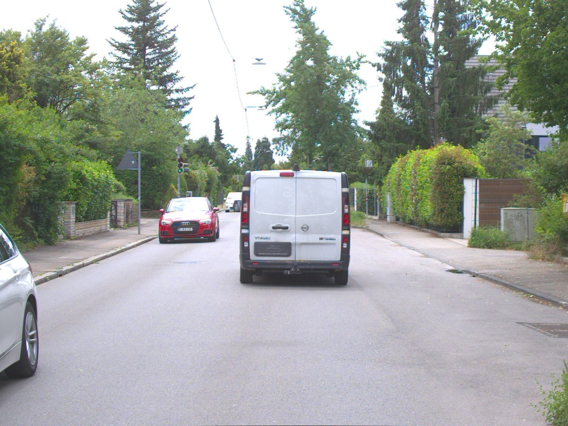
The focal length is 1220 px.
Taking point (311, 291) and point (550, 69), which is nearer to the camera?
point (311, 291)

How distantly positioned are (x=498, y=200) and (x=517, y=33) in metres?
19.9

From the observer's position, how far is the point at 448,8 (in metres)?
62.8

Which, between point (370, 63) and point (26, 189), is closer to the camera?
point (26, 189)

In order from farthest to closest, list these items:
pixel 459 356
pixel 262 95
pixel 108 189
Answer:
pixel 262 95 → pixel 108 189 → pixel 459 356

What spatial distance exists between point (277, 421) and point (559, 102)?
1581 cm

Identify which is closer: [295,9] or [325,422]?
[325,422]

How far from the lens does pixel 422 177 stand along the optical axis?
47.1 meters

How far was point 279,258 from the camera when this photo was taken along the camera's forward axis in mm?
19528

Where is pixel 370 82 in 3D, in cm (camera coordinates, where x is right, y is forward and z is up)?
(416, 5866, 625)

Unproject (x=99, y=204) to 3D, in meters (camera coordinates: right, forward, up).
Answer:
(-5.86, 38.78, 0.27)

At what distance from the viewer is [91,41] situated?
5499 cm

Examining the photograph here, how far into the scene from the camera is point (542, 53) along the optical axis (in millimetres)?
22197

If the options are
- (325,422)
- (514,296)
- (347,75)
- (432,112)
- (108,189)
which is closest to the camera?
(325,422)

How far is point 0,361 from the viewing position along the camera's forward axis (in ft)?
28.6

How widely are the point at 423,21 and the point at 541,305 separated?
47.5 metres

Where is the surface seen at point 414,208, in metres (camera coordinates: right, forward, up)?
(5.57, 51.71, 0.20)

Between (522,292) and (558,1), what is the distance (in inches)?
242

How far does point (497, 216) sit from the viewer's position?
4188 centimetres

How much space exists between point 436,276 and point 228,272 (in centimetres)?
429

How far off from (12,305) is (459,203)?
33.7 metres

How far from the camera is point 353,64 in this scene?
221 ft

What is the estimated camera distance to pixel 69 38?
5399 cm
